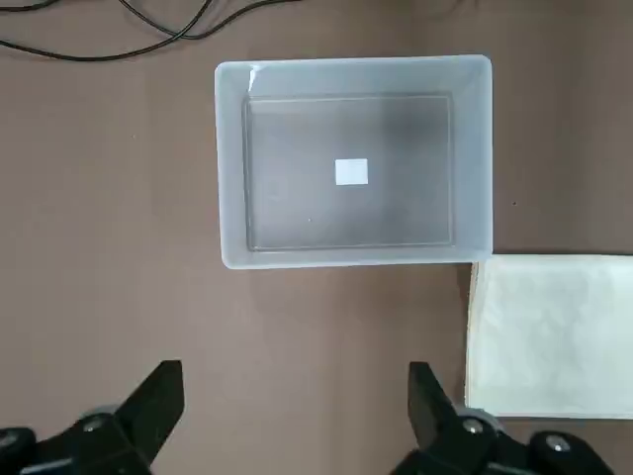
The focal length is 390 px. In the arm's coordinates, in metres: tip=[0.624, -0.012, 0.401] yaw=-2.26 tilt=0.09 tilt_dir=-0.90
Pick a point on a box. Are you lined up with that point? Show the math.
Box: at (229, 168)
Going straight down, the gripper lands at: (311, 267)
Gap right in the image ≈ -0.100 m
Gap up in the image ≈ 0.131 m
Image right, in the arm's axes = (cos(yaw), sin(yaw)) = (cos(-2.26), sin(-2.26)) = (-0.636, -0.772)
Image up, in the arm's axes = (-sin(yaw), cos(yaw)) = (0.772, -0.636)
Move = gap right × image right + gap up × image up = -0.100 × (-0.636, -0.772) + 0.131 × (0.772, -0.636) = (0.165, -0.006) m
New position = tip + move = (0.624, -0.012) + (0.165, -0.006) = (0.789, -0.018) m
Length of the move = √(0.165² + (-0.006)²) = 0.165 m
Lined up (within 0.02 m)? 0.165 ≥ 0.02, so no
